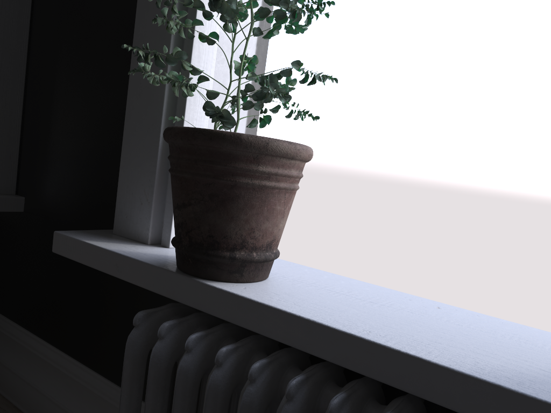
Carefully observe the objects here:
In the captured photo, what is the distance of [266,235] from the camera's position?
3.68ft

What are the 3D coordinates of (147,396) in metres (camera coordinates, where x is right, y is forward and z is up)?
(-0.28, 1.06, -0.40)

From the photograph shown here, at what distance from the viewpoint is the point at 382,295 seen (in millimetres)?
1204

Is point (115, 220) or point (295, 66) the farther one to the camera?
point (115, 220)

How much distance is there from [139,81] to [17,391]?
153 cm

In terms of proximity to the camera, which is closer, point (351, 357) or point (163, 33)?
point (351, 357)

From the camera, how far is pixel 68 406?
191 cm

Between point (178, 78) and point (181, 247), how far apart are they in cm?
46

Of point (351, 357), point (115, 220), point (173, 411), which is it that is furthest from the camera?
point (115, 220)

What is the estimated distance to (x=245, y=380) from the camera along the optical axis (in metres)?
1.00

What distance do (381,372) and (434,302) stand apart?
0.43m

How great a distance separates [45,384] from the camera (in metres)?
2.01

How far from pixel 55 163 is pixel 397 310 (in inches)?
62.0

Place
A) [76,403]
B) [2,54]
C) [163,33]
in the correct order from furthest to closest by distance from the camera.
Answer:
[2,54] → [76,403] → [163,33]

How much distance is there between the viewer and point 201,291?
1091mm

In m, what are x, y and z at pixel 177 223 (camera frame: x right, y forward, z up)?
(-0.24, 1.15, -0.02)

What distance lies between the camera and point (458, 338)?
0.93 meters

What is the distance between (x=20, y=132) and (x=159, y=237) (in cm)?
115

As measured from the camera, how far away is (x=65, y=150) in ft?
6.43

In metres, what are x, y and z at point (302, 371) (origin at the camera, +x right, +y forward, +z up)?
(0.05, 0.93, -0.30)

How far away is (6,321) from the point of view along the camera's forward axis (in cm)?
224

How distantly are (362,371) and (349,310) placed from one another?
0.19 meters

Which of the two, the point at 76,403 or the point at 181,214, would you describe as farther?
the point at 76,403
